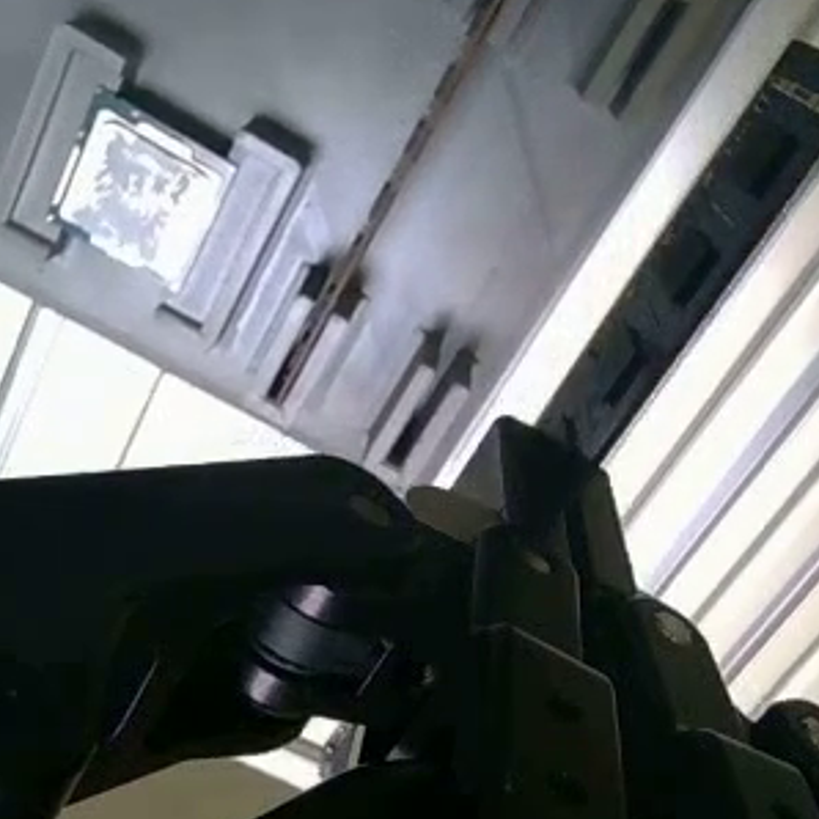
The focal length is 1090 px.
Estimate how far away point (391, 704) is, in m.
0.109
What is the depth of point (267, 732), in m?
0.102
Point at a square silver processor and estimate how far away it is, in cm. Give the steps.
Position in the image: (144, 188)
Endpoints: (73, 157), (207, 227)
Size in the image = sqrt((207 - 73)^2 + (227 - 157)^2) = 151 px
Physical size ≈ 3.6 cm
Depth = focal length * physical size / size in the image = 1090 * 3.6 / 151 = 26.0 cm
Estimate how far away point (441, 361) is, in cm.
30.2
